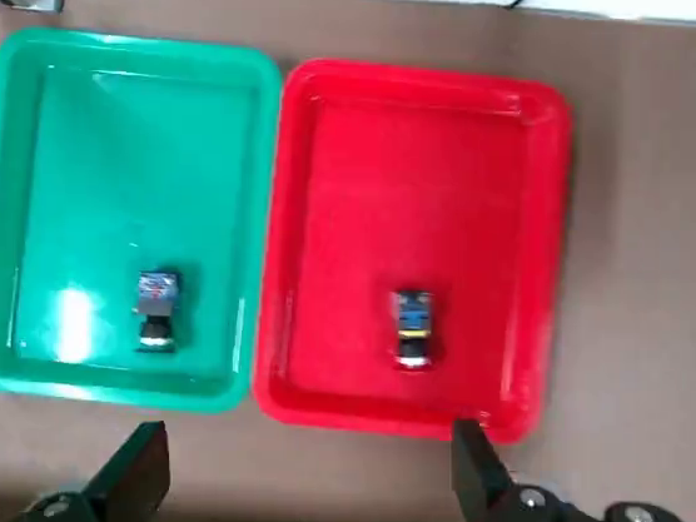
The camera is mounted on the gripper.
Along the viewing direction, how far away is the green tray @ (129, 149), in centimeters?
46.3 centimeters
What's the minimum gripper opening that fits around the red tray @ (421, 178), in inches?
10.2 inches
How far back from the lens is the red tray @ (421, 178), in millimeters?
465 millimeters
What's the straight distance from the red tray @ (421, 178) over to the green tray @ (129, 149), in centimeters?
28.1 centimeters
